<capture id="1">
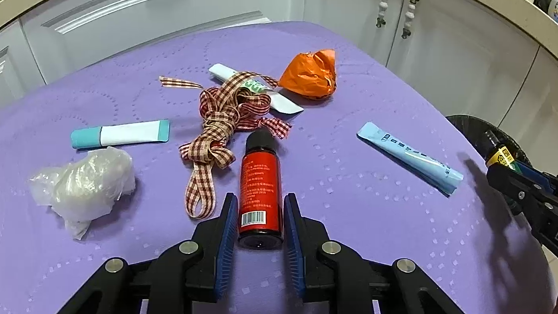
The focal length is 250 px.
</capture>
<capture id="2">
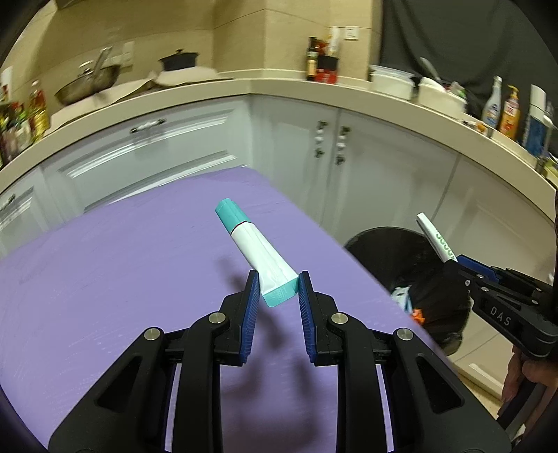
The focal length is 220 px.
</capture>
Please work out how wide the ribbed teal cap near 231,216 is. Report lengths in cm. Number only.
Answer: 1.7
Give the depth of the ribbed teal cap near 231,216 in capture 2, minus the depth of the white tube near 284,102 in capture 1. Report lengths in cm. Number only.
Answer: -4.2
